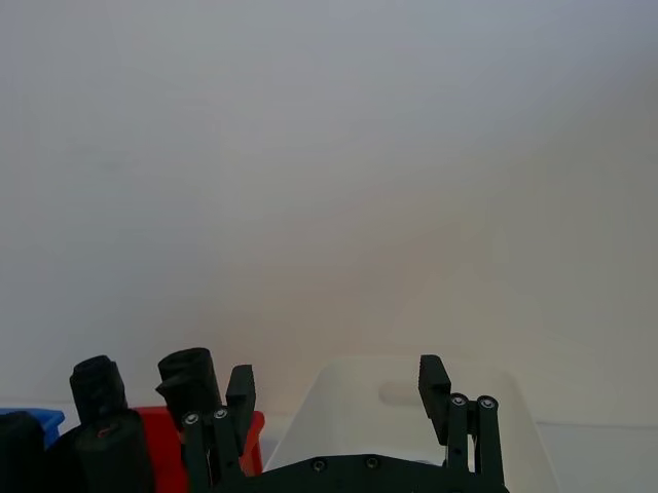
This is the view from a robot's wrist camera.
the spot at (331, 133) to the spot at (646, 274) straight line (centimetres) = 35.1
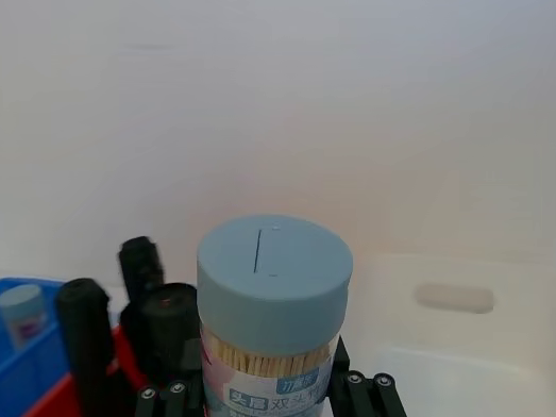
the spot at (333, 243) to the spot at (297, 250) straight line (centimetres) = 1.3
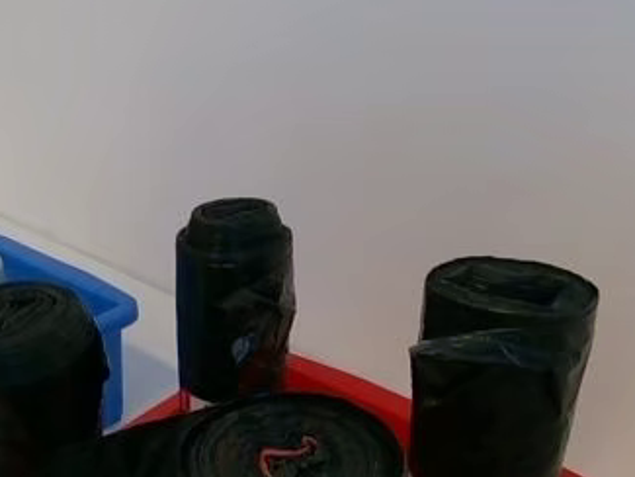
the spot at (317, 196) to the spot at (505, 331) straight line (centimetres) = 24.3
